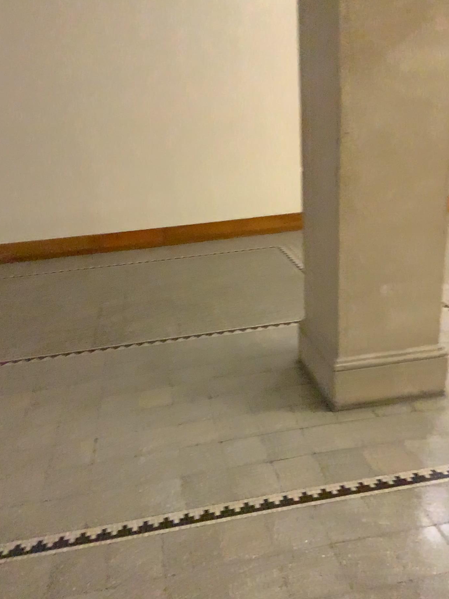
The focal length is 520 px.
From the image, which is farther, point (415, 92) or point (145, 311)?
point (145, 311)

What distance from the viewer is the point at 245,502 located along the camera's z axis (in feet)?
6.92

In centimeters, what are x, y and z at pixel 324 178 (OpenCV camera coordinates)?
(47, -56, 241)

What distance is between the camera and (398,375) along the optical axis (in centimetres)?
267

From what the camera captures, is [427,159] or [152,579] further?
[427,159]

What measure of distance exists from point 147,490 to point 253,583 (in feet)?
2.11

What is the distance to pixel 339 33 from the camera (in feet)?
6.92

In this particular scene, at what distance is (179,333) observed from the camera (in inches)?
147

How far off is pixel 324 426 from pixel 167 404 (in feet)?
2.83

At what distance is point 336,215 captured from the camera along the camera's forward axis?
2.37 metres

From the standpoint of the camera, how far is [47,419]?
280cm

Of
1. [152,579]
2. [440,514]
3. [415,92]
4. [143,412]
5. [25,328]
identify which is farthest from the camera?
[25,328]

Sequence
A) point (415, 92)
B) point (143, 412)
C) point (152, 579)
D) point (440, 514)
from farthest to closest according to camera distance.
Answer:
point (143, 412) → point (415, 92) → point (440, 514) → point (152, 579)

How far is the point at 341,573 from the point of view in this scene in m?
1.77

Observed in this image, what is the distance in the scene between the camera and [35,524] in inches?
82.3

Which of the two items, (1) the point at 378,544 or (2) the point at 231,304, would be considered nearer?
(1) the point at 378,544

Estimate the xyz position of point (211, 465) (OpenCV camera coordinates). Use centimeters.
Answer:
(-6, 75, 234)

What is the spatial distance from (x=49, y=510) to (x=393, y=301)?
182 centimetres

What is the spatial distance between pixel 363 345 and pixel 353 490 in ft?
2.49

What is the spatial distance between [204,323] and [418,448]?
1.90 metres

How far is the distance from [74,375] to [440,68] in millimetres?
2586

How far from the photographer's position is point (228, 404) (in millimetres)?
2812

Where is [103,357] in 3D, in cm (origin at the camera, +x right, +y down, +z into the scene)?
(-80, 39, 346)
